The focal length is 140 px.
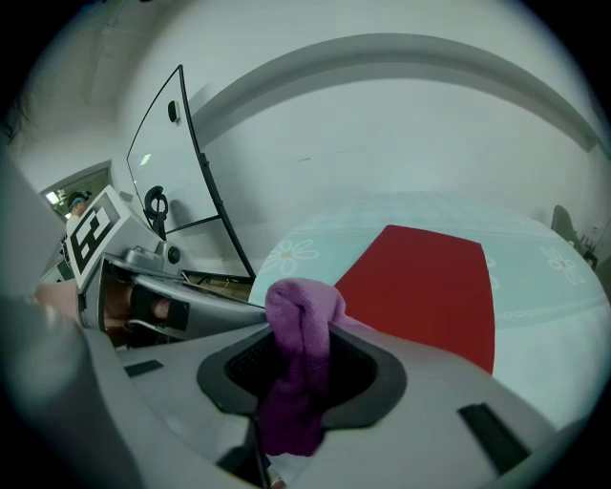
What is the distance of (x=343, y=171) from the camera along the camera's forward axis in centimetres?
65.7

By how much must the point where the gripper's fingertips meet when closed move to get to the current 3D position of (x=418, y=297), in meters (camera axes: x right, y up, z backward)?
(0.120, 0.004, -0.012)

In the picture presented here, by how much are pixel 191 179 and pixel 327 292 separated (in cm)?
85.3

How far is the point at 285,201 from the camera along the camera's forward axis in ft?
2.723

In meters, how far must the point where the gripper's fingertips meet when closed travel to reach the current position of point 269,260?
0.250

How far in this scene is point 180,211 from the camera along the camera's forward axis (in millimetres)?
732

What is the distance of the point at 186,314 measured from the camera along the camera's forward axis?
0.070m

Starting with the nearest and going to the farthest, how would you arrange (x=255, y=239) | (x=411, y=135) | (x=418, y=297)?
(x=418, y=297)
(x=411, y=135)
(x=255, y=239)

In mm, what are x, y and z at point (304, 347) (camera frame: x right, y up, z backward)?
(-1, -63, -82)

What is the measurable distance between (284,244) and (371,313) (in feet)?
0.996

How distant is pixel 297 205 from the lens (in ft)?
2.709

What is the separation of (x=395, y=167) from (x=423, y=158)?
14.8 cm

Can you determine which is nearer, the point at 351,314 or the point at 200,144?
the point at 351,314

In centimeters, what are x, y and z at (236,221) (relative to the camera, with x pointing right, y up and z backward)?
(-52.3, 20.9, -102.5)

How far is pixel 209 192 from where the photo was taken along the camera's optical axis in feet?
1.930

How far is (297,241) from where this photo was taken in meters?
0.394

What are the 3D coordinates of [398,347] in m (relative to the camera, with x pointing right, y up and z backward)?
(0.048, -0.050, -0.057)

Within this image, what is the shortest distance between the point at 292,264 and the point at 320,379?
23.8 centimetres

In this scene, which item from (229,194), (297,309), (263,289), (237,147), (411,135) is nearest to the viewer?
(297,309)

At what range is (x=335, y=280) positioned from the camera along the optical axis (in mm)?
234

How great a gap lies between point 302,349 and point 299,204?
0.803m

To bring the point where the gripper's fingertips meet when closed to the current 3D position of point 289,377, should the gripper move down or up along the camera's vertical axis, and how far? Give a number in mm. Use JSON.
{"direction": "down", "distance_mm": 39}

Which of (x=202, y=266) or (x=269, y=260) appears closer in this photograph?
(x=269, y=260)

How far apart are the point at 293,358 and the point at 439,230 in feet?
1.321

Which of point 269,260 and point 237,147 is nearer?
point 269,260

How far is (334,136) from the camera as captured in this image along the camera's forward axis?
0.576 metres

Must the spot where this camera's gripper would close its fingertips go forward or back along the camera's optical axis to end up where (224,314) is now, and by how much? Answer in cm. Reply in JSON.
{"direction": "back", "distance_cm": 2.3}
